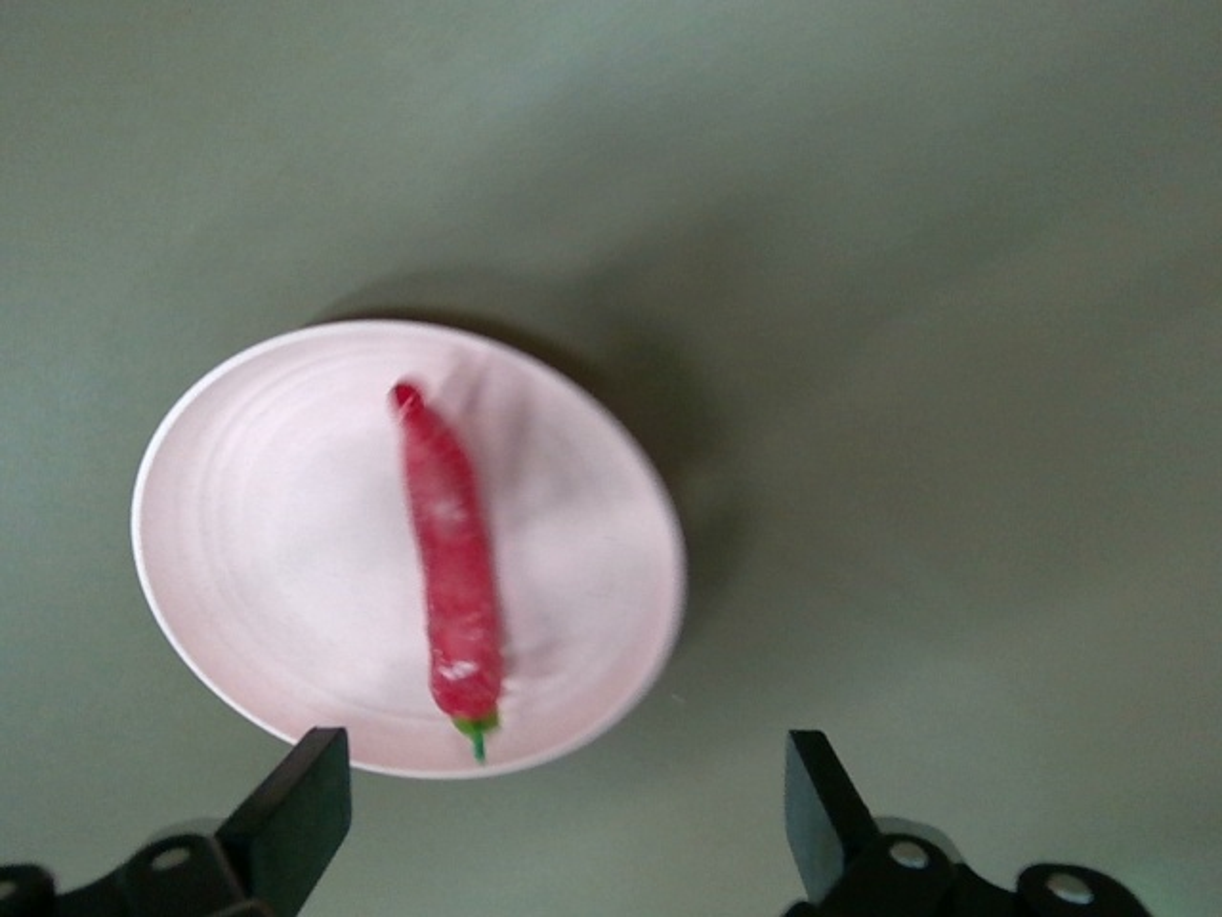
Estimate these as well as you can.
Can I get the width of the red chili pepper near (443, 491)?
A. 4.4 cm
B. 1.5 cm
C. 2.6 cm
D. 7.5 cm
C. 2.6 cm
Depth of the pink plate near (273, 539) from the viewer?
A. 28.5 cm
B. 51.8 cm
A. 28.5 cm
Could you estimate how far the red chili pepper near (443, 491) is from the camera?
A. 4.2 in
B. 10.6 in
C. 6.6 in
B. 10.6 in
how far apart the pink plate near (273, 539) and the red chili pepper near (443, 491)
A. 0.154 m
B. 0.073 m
B. 0.073 m
